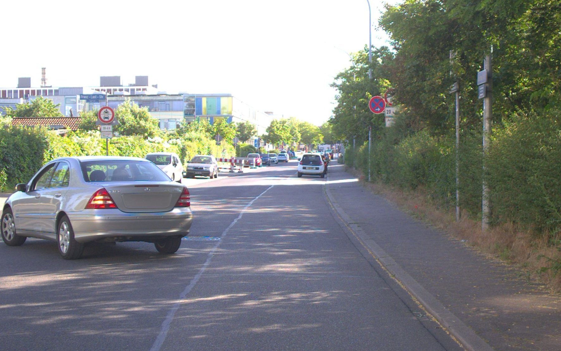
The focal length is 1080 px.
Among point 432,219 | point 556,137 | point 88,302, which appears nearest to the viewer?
point 88,302

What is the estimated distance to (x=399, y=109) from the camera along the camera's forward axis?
36.0 meters

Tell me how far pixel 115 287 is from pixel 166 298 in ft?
3.10

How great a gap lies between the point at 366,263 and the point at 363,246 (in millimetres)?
2373

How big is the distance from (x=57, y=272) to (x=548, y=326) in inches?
250

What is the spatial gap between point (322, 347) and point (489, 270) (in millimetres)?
5002

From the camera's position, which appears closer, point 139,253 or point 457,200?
point 139,253

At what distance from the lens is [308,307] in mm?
10087

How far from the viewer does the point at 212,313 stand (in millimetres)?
9551

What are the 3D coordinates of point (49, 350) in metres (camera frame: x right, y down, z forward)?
(-1.70, 1.28, 7.94)

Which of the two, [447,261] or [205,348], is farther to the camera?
[447,261]

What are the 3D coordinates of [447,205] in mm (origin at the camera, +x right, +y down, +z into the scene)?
(3409, 601, 22032)

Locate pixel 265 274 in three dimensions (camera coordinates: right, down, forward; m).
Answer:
(-0.17, 1.14, 12.61)

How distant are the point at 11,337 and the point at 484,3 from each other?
21.2ft

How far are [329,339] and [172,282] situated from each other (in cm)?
377

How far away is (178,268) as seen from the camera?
13.4 m

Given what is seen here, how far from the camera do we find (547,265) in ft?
37.9

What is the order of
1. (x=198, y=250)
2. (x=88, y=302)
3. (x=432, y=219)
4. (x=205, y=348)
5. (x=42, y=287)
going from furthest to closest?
(x=432, y=219) > (x=198, y=250) > (x=42, y=287) > (x=88, y=302) > (x=205, y=348)

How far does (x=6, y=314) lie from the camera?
32.5 ft

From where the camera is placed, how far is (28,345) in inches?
320

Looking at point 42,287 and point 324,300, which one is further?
point 42,287

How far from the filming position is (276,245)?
16051 mm

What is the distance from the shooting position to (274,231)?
18.6 meters
